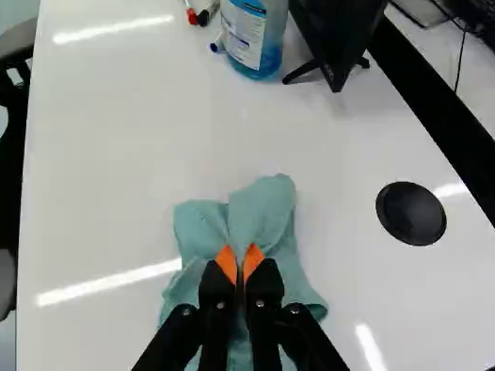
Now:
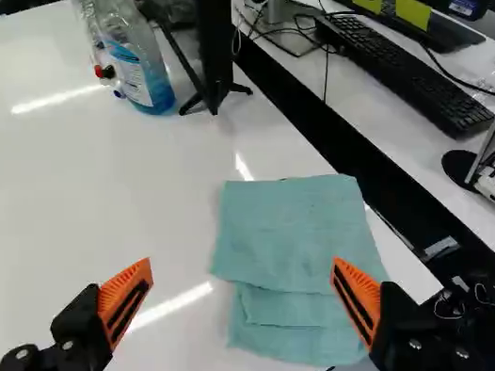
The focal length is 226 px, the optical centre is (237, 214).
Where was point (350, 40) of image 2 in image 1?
[493, 19]
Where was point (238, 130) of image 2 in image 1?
[349, 113]
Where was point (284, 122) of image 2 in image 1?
[406, 111]
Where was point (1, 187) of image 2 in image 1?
[97, 142]
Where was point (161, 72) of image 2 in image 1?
[280, 31]
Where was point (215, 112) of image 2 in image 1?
[336, 90]
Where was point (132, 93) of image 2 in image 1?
[239, 51]
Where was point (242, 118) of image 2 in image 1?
[355, 97]
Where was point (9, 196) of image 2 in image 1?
[107, 153]
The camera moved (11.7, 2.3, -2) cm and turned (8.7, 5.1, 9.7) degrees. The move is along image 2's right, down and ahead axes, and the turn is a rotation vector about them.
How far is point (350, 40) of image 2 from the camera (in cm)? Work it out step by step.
Same point in image 1: (493, 19)
Lens distortion: too large to triangulate
Depth by eye ≈ 48.6 cm
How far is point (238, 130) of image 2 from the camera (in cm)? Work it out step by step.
Same point in image 1: (349, 113)
Lens distortion: small
With the camera's turn undone = (349, 113) rotated by (-8.7, -5.1, -9.7) degrees = (306, 140)
Shift in x = 306 - 238 = 68 px
Pixels from centre = 306 - 237 = 69 px
Depth = (focal length × move right - pixels from centre × move ahead) / shift = (226 × 11.7 - 69 × (-2)) / 68 = (2644.2 - (-138)) / 68 = 2782.2 / 68 = 40.9 cm
